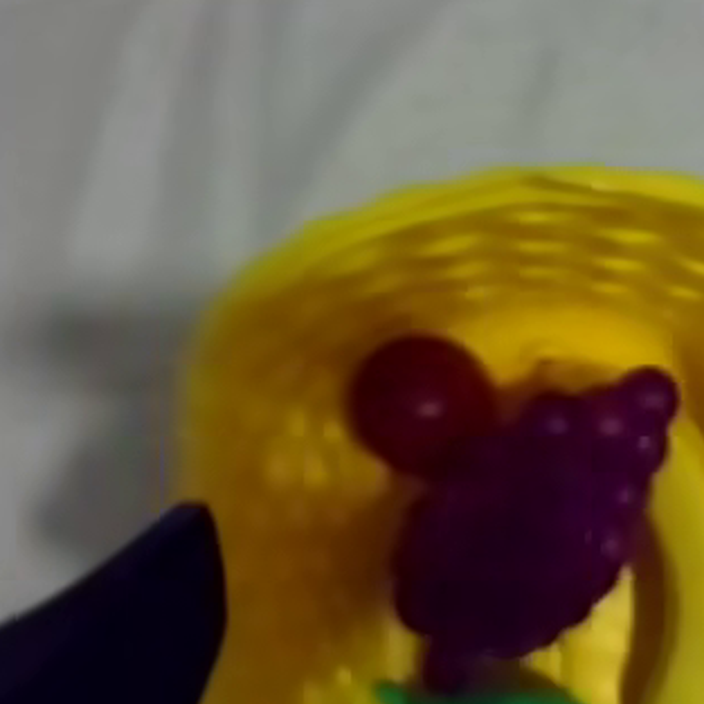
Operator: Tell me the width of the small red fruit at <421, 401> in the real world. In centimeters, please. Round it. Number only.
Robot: 5
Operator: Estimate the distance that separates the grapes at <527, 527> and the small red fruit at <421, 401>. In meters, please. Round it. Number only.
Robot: 0.06
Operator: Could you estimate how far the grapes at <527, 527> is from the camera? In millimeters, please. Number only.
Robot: 258
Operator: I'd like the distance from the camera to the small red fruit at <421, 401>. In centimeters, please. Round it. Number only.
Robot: 29
